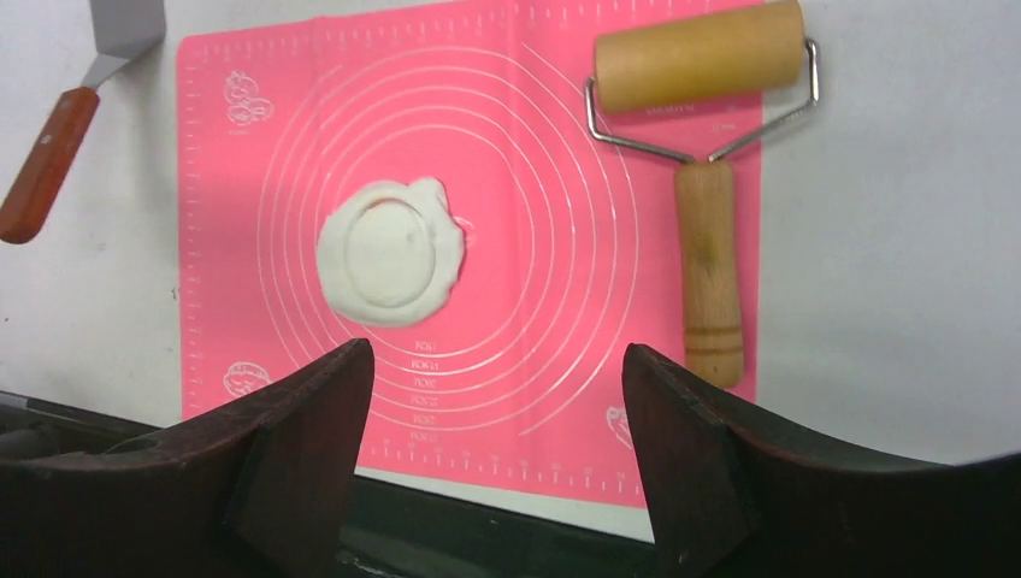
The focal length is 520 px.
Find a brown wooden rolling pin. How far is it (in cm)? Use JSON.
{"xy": [718, 54], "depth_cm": 24.2}
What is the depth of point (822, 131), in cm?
26.4
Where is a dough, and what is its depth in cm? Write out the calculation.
Pixel: (391, 237)
Opposite edges: (386, 180), (394, 327)
Apparent size = sqrt((394 - 386)^2 + (327 - 180)^2) = 147 px
Actual size: about 9.4 cm
Depth = focal length * actual size / apparent size = 520 * 9.4 / 147 = 33.3 cm
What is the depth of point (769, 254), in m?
0.274
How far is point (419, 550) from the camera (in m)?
0.347
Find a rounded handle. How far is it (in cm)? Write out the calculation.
Pixel: (703, 183)
Opposite edges: (683, 276), (736, 273)
Apparent size = sqrt((736 - 683)^2 + (276 - 273)^2) = 53 px
Actual size: about 2.5 cm
Depth = focal length * actual size / apparent size = 520 * 2.5 / 53 = 24.5 cm
